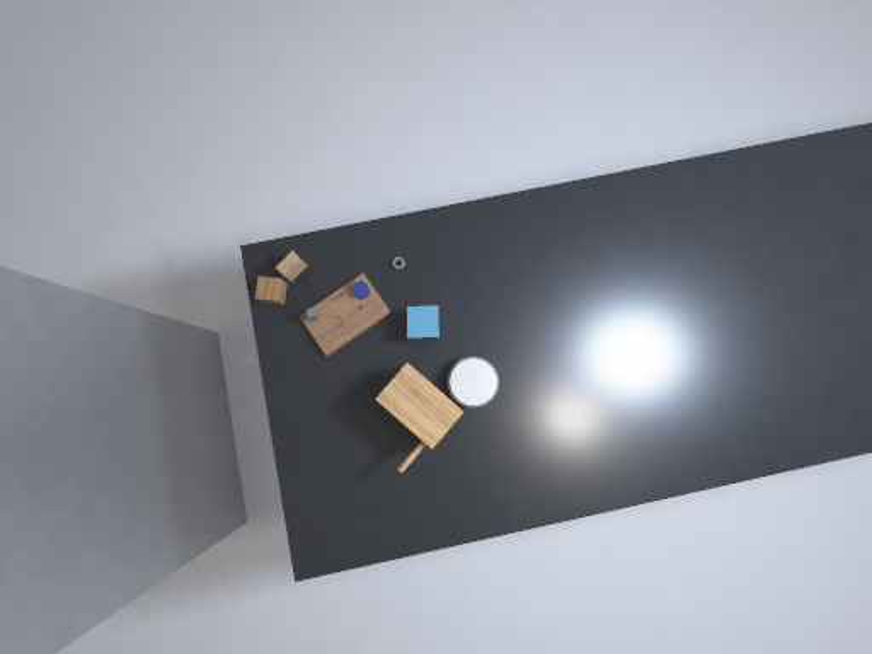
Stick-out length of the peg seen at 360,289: 15 mm
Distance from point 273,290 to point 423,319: 257 mm
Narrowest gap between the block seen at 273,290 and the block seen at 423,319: 216 mm
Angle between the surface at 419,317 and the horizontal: 0 degrees
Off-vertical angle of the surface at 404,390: 90 degrees
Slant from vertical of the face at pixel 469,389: 90 degrees
